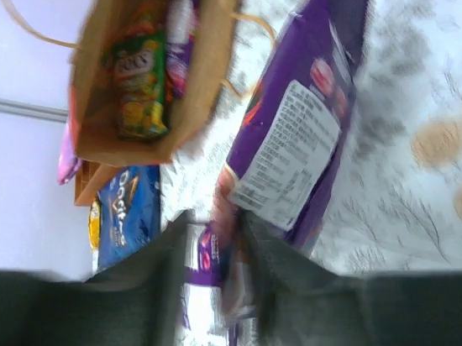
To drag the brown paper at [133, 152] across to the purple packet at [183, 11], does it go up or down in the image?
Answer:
up
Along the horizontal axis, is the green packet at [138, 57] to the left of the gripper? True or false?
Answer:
true
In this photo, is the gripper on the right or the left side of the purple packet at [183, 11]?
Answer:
right
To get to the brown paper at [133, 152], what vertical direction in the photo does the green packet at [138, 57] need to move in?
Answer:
down
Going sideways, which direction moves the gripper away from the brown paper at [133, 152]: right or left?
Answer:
right
